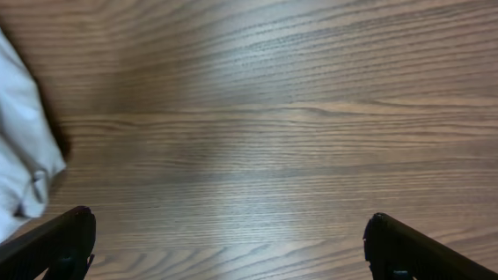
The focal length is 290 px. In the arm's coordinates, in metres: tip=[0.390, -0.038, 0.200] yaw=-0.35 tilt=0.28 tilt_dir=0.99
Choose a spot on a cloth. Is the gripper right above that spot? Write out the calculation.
Cloth: at (5, 155)
Going straight down, the gripper lands at: (218, 118)
Offset right in the image ≈ -0.170 m
Offset up in the image ≈ -0.018 m
Image right, in the arm's axes = (cos(yaw), sin(yaw)) = (cos(-0.35), sin(-0.35)) = (0.939, -0.343)
Image up, in the arm's axes = (-sin(yaw), cos(yaw)) = (0.343, 0.939)
Move = offset right × image right + offset up × image up = -0.170 × (0.939, -0.343) + (-0.018) × (0.343, 0.939) = (-0.166, 0.041) m
Target = tip + move = (0.390, -0.038) + (-0.166, 0.041) = (0.224, 0.003) m
Distance to move = √((-0.166)² + 0.041²) = 0.171 m
Lined up (within 0.02 m)? 0.171 ≥ 0.02, so no
